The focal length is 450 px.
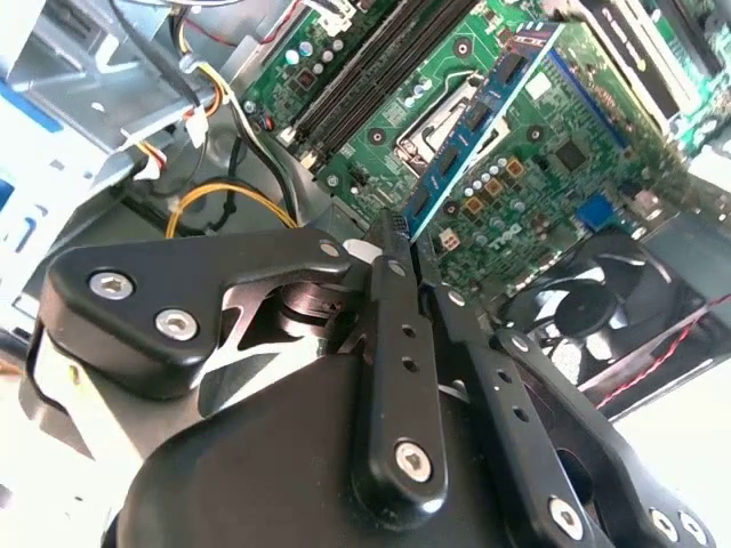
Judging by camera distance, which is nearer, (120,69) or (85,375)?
(85,375)

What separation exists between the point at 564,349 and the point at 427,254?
148 millimetres

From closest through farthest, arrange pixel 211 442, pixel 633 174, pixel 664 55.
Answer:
pixel 211 442
pixel 664 55
pixel 633 174

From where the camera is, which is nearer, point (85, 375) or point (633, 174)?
point (85, 375)

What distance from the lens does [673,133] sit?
23.3cm

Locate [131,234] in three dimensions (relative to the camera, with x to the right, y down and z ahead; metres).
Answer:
(-0.158, -0.024, 0.306)

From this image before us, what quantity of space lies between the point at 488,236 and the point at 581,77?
12.2cm

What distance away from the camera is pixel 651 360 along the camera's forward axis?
0.688 feet

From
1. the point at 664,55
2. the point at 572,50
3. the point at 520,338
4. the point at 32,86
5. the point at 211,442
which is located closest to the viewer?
the point at 211,442

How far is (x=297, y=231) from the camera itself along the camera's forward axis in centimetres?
11.6

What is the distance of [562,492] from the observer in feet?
0.234

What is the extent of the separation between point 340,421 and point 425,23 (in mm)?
259

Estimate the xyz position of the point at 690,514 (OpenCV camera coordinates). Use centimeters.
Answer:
(6.2, 4.6, 8.4)

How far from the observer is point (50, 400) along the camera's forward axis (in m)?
0.080

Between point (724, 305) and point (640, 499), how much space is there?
179mm

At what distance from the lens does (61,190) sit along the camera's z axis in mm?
166

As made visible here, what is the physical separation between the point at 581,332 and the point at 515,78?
156mm

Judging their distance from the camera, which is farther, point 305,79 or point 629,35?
point 305,79

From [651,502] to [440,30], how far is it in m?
0.263

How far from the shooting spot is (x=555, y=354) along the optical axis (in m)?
0.259

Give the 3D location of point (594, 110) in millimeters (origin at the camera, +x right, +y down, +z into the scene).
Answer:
(147, -102, 286)

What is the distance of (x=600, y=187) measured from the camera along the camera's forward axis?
319mm

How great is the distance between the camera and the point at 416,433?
0.230 feet
